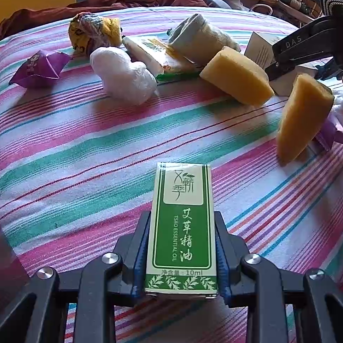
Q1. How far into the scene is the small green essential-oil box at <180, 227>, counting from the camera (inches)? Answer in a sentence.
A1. The depth at the small green essential-oil box at <180, 227> is 3.6 in.

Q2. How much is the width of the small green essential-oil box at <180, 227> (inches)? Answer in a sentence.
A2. Side to side, the width of the small green essential-oil box at <180, 227> is about 1.1 in.

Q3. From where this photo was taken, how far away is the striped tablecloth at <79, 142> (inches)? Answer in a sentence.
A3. The striped tablecloth at <79, 142> is at a depth of 6.0 in.

